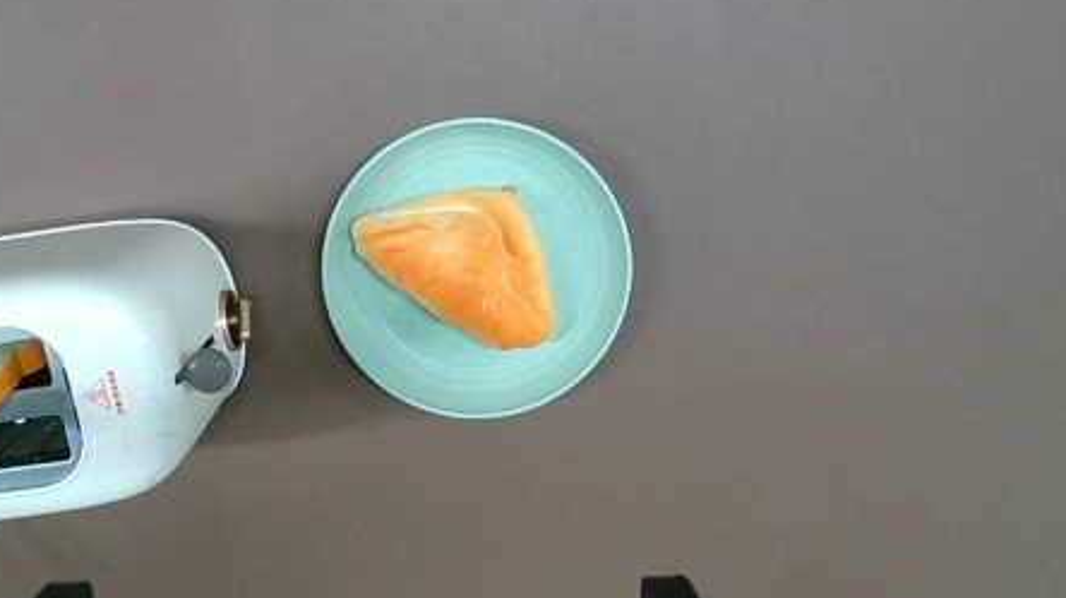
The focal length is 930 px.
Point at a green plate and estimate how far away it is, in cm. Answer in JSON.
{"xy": [582, 193], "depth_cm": 59.6}
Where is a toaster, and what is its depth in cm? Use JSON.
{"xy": [114, 325], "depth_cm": 46.8}
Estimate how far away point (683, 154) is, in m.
0.60
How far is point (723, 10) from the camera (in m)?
0.58
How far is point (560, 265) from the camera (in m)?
0.61
